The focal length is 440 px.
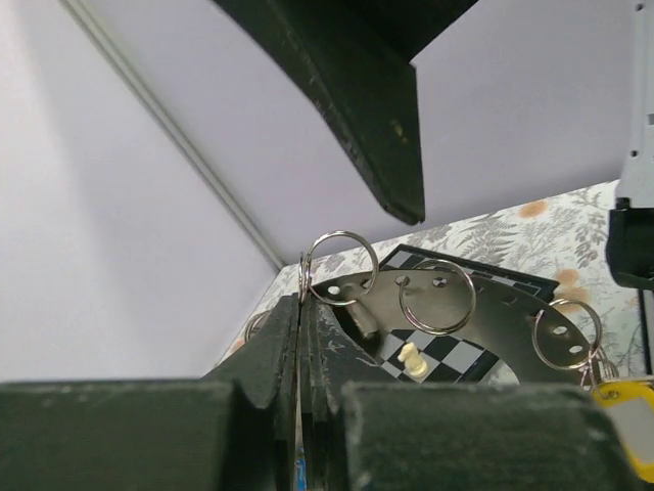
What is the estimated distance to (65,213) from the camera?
0.751 metres

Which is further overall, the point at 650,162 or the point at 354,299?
the point at 650,162

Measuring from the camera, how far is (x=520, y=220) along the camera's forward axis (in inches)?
27.14

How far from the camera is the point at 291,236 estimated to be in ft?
3.384

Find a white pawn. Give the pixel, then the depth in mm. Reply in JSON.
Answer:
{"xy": [410, 358], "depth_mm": 515}

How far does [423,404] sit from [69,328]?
0.824 meters

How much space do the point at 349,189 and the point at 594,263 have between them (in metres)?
0.456

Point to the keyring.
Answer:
[474, 298]

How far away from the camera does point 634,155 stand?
35.4cm

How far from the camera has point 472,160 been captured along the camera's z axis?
733 millimetres

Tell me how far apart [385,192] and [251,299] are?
93.6 centimetres

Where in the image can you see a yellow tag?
(640, 435)

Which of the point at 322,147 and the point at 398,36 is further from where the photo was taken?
the point at 322,147

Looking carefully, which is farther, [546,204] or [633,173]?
[546,204]

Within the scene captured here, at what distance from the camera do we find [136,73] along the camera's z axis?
0.894m

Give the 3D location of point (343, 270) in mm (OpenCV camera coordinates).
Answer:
(33, 50, 882)

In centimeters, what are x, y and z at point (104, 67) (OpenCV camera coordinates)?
(-44.4, -35.6, 85.9)

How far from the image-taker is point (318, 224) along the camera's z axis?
97.1 centimetres

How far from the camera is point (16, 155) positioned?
0.711 metres

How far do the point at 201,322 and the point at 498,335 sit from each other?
839 millimetres
